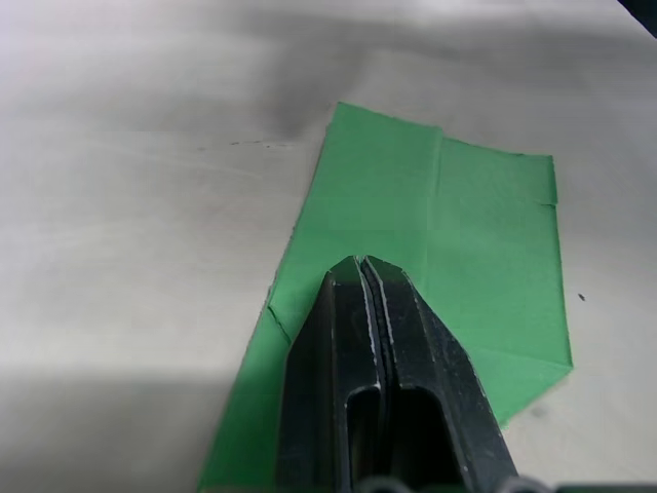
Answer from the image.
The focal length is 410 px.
Question: Could you estimate how far point column 210, row 462 is from the camera (m)?
Answer: Depth: 0.076 metres.

Question: Is point column 347, row 59 nearer to the camera than point column 87, row 300, or the other way round?
Answer: Point column 87, row 300, I think.

Question: What is the true 3D distance from point column 87, row 300 to point column 42, row 336 (m)?
Answer: Roughly 0.012 metres.

Question: Pick the farther one: point column 322, row 296 or point column 247, row 95.
Answer: Point column 247, row 95 is deeper.

Question: Point column 42, row 336 or point column 437, row 104: which one is nearer the camera?
Answer: Point column 42, row 336 sits closer.

